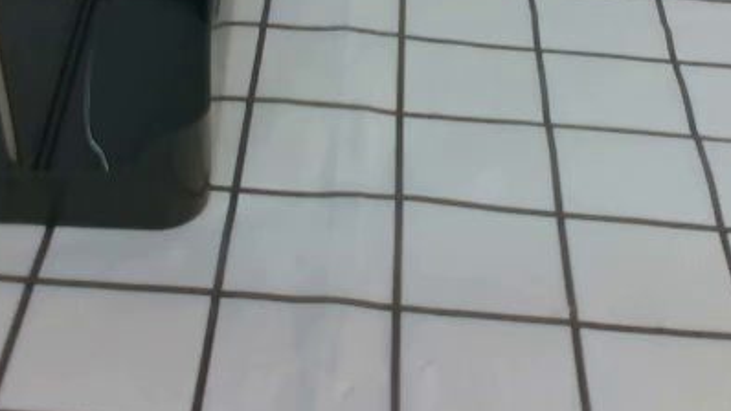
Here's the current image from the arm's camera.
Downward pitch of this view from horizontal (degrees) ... 46°
